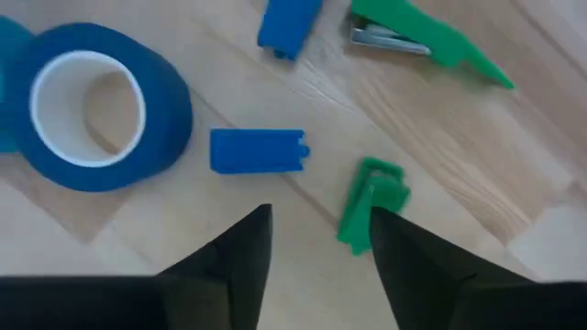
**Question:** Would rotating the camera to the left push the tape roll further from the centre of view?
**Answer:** no

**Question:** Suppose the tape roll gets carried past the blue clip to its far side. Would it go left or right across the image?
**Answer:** right

